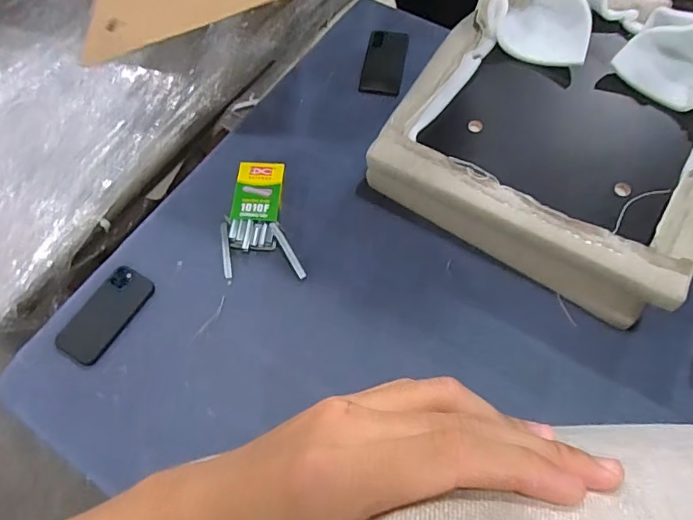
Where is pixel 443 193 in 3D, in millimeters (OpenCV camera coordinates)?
(137, -94, 696)

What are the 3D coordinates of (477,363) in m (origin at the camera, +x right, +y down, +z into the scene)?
(0.182, 0.144, 0.686)

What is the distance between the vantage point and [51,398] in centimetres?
67.7

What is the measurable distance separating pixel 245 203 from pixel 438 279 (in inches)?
12.77

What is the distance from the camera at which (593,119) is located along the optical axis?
729 millimetres

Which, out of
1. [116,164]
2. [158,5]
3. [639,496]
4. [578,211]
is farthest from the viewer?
[116,164]

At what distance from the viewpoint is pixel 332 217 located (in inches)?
31.79

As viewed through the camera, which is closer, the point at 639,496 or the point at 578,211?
the point at 639,496

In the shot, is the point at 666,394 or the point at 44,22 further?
the point at 44,22

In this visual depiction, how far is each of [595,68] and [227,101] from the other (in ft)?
2.16

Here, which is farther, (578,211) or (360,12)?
(360,12)

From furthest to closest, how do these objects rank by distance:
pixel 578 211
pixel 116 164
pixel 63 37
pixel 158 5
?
pixel 63 37
pixel 116 164
pixel 158 5
pixel 578 211

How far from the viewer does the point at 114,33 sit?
29.48 inches

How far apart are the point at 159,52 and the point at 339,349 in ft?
2.27

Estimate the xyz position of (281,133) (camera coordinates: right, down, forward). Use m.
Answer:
(-0.116, -0.225, 0.874)

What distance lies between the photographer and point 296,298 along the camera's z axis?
745 mm

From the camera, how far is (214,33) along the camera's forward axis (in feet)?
3.21

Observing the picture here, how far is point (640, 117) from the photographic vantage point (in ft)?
2.36

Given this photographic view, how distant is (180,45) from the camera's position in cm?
97.8

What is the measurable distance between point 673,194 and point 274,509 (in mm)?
689

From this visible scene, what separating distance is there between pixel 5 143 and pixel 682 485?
1.07 metres

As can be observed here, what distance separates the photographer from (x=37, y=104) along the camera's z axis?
936 millimetres

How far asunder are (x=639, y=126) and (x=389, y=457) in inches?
29.18
